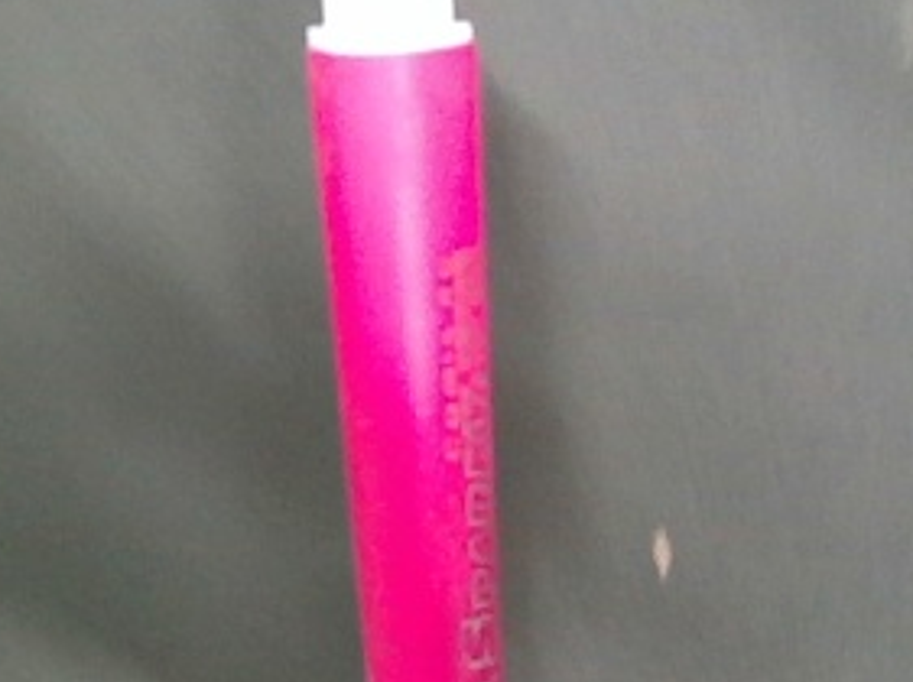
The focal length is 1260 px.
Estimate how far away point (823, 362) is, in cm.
15.5
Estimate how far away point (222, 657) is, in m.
0.178
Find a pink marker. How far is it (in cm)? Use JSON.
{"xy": [394, 56], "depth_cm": 10.6}
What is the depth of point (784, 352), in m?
0.155
